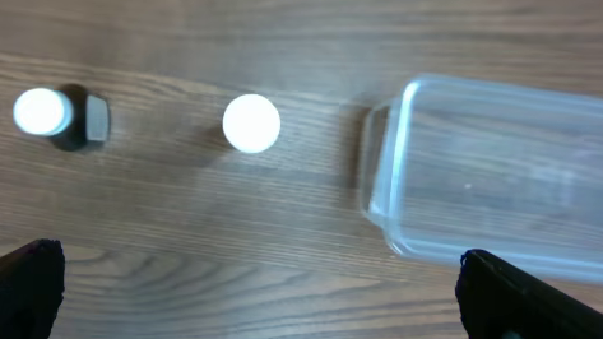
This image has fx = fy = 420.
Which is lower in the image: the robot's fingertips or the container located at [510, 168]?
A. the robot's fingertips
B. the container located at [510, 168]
A.
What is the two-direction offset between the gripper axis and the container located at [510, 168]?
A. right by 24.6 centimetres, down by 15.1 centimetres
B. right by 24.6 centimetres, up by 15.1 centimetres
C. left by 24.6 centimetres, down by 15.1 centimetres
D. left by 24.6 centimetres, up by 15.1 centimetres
A.
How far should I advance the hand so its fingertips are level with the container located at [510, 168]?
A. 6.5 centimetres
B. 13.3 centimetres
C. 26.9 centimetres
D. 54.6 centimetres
C.
